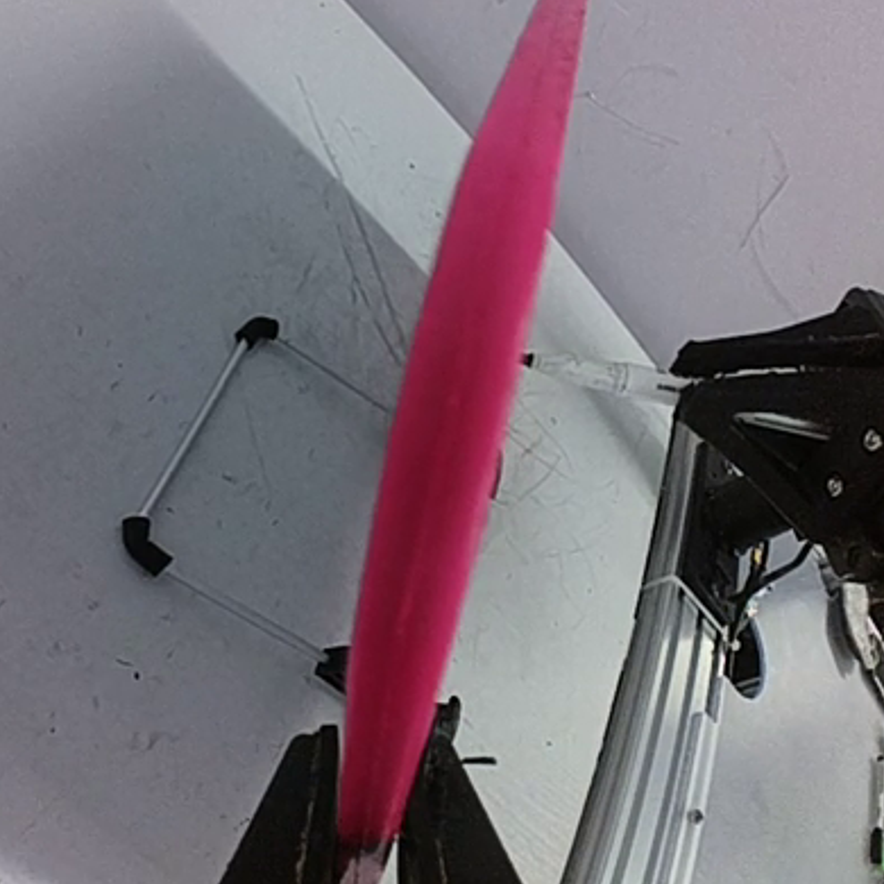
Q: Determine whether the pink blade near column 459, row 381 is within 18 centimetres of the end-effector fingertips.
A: yes
